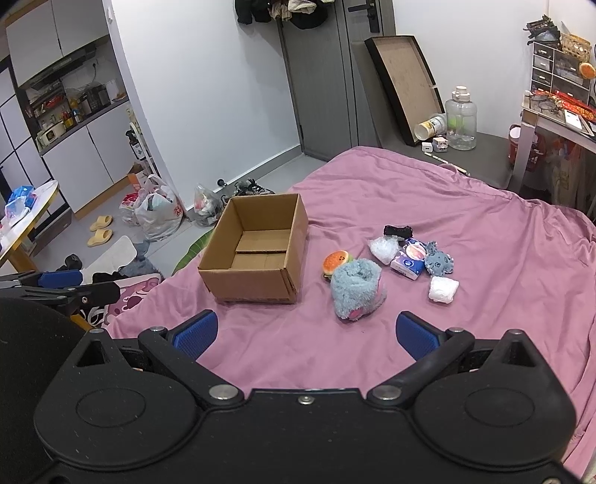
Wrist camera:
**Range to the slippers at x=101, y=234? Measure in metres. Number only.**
1.606

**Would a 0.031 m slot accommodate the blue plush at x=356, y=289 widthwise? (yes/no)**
no

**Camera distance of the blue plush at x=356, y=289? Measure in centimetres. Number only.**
40.9

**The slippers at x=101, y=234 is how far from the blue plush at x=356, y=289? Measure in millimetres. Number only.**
1962

